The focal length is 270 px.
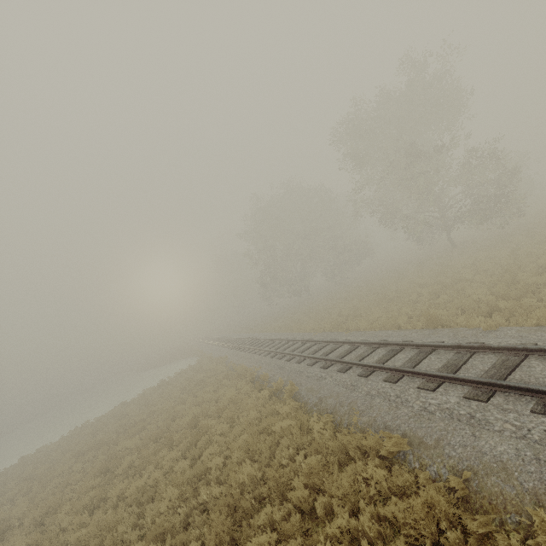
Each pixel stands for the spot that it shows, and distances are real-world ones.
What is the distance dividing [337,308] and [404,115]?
57.1ft

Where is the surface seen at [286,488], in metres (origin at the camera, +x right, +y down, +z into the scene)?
(0.31, 5.06, 6.41)

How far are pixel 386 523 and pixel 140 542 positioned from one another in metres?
5.95

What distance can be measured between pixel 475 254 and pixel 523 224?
736 cm

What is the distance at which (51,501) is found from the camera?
11.2 metres

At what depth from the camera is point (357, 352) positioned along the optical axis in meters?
11.5

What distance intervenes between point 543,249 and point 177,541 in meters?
19.4

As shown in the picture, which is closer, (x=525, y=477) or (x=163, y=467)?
(x=525, y=477)

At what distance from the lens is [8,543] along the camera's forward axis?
383 inches

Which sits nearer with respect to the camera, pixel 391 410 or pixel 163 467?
pixel 391 410

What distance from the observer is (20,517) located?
1151 centimetres

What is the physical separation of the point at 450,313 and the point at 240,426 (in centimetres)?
998

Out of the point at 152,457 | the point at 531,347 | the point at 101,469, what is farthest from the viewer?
the point at 101,469

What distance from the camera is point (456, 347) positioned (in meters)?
8.04

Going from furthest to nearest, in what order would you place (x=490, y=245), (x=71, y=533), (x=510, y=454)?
1. (x=490, y=245)
2. (x=71, y=533)
3. (x=510, y=454)

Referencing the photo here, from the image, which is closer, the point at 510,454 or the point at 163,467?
the point at 510,454

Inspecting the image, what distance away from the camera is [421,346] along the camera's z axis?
913 cm

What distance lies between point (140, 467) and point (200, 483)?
415 centimetres

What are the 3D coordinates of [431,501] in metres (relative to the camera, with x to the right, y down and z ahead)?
(2.52, 3.63, 4.34)

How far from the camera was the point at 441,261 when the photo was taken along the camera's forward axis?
919 inches
